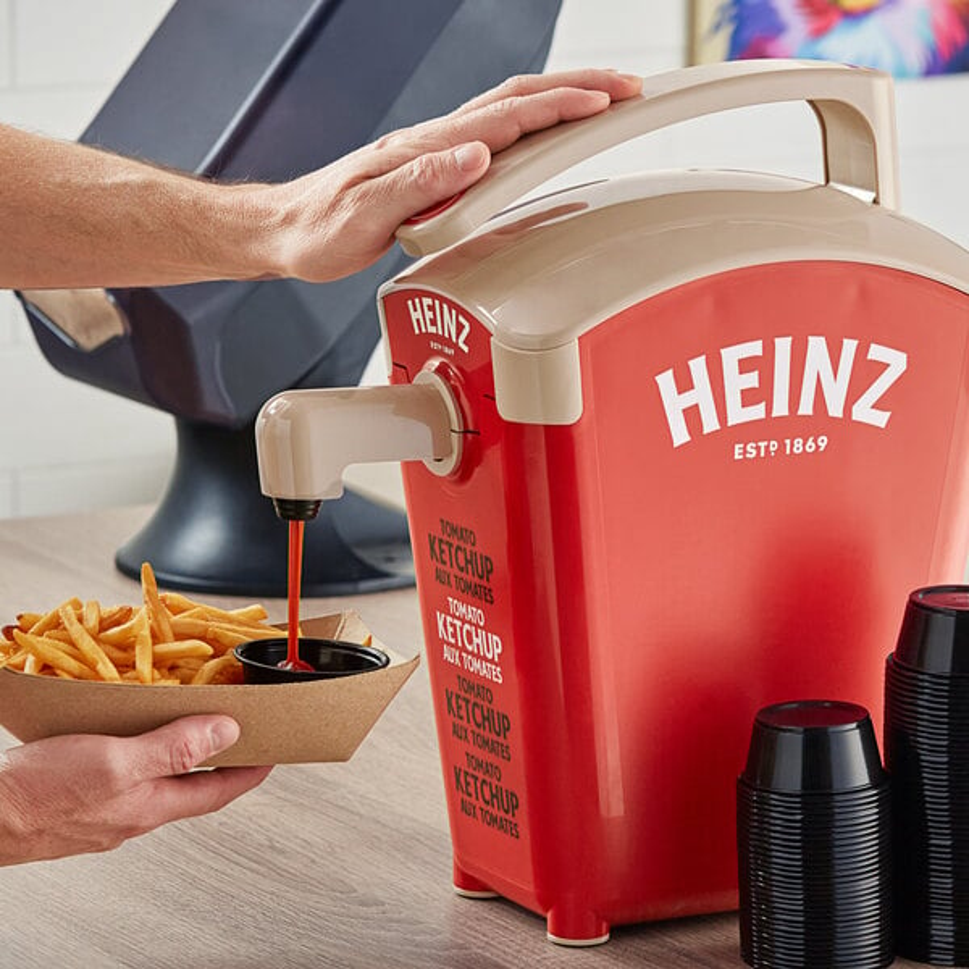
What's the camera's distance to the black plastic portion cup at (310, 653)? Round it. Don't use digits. one hundred thirty centimetres
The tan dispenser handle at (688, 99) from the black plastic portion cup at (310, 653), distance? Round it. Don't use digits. twenty-nine centimetres
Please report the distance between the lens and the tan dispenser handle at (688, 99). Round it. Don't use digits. one hundred twenty-five centimetres
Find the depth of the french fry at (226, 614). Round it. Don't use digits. one hundred thirty-five centimetres
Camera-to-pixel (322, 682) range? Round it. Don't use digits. one hundred twenty-three centimetres
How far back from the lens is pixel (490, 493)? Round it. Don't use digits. one hundred twenty-four centimetres
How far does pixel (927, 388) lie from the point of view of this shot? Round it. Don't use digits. one hundred twenty-eight centimetres
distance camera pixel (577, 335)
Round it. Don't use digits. one hundred twenty centimetres
